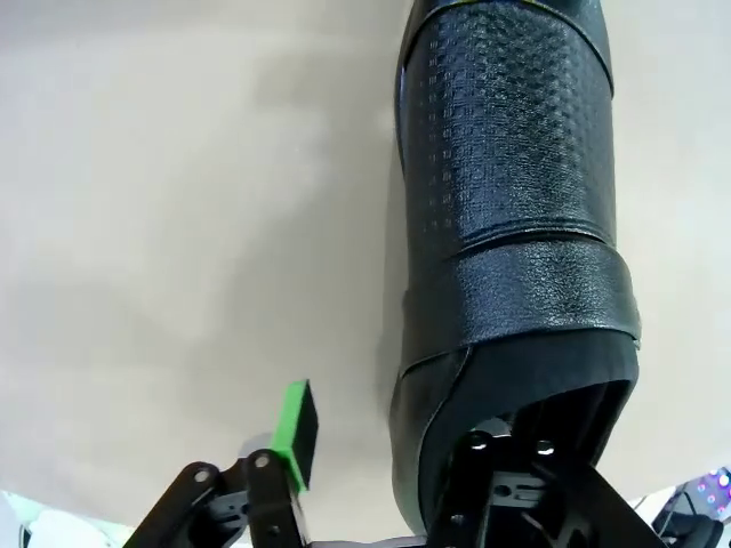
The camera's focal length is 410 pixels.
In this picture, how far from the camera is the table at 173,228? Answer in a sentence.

The table at 173,228 lies at roughly 156 millimetres from the camera.

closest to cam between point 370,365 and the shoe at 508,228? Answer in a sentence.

Between point 370,365 and the shoe at 508,228, the one more in the foreground is the shoe at 508,228.

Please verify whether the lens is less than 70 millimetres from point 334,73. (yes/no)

no

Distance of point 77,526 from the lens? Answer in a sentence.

Point 77,526 lies at roughly 374 millimetres from the camera.

